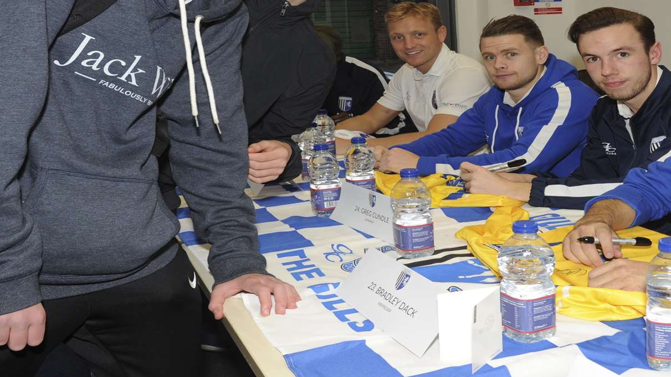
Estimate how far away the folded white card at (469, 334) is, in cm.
112.7
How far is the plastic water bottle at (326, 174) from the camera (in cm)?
217.0
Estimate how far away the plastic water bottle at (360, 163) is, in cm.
262.1
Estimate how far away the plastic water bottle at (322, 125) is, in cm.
342.4
